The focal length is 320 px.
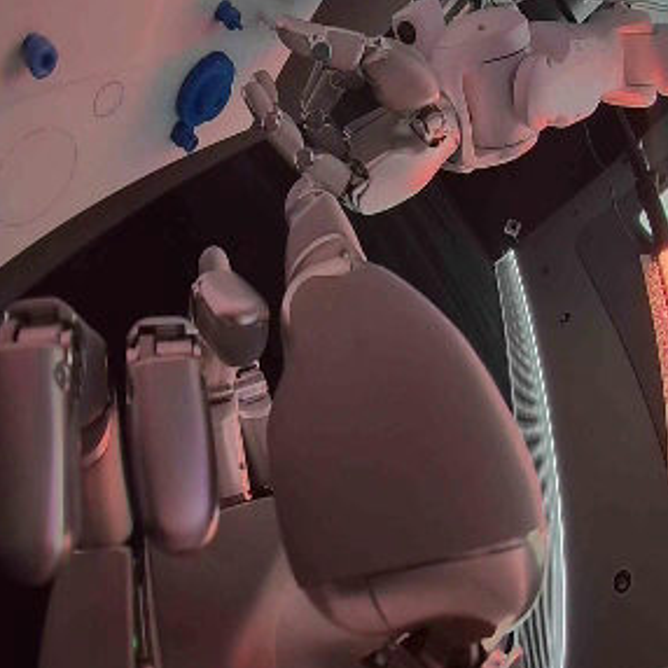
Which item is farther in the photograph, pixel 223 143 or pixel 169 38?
pixel 223 143

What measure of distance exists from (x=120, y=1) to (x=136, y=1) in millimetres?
13

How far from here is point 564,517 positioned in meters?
1.152

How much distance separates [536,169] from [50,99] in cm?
312.9

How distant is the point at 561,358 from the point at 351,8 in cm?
194.1

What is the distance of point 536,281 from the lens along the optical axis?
2197 mm

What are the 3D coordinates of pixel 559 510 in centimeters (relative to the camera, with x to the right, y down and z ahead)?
(105.3, 66.1, 118.5)

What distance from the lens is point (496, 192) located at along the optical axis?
243.1cm

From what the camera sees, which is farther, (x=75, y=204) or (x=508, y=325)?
(x=508, y=325)

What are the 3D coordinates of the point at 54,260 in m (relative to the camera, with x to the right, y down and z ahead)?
(-0.250, -0.050, 0.209)

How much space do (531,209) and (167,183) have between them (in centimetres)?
298.5

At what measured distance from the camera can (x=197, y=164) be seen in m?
0.350

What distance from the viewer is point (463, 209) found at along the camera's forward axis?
250.7 cm

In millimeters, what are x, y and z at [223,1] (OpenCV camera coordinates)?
(-77, -195, 168)

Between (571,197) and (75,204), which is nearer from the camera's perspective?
(75,204)

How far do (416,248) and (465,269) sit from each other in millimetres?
664

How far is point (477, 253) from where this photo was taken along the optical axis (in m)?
2.478

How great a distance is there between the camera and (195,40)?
178 millimetres

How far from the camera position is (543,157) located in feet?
7.475

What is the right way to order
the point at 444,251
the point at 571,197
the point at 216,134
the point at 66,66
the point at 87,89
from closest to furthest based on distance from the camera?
the point at 66,66 → the point at 87,89 → the point at 216,134 → the point at 444,251 → the point at 571,197

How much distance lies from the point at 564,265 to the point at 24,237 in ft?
8.994

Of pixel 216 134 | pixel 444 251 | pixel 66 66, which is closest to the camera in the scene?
pixel 66 66

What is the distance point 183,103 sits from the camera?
0.211 meters
